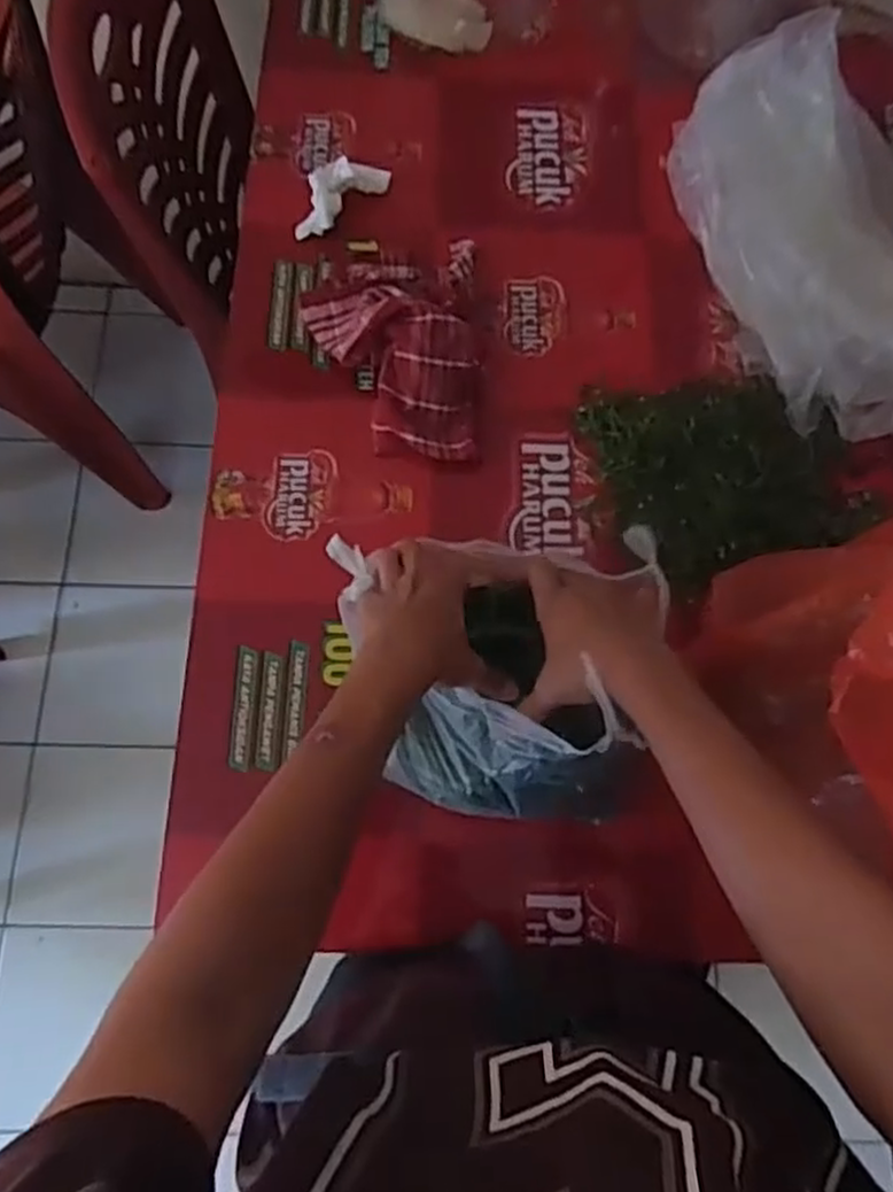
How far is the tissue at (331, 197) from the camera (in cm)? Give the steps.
Opposite edges: (294, 235), (389, 170)
True span ≈ 12.6 cm
Span in pixels = sqrt((389 - 294)^2 + (235 - 170)^2) = 115 px
Focal length ≈ 840 px
Distance = focal length * true span / span in pixels = 840 * 12.6 / 115 = 92.0 cm
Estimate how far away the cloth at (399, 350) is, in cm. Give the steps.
Opposite edges: (468, 244), (468, 462)
True span ≈ 22.2 cm
Span in pixels = 462 - 244 = 218 px
Distance = focal length * true span / span in pixels = 840 * 22.2 / 218 = 85.5 cm
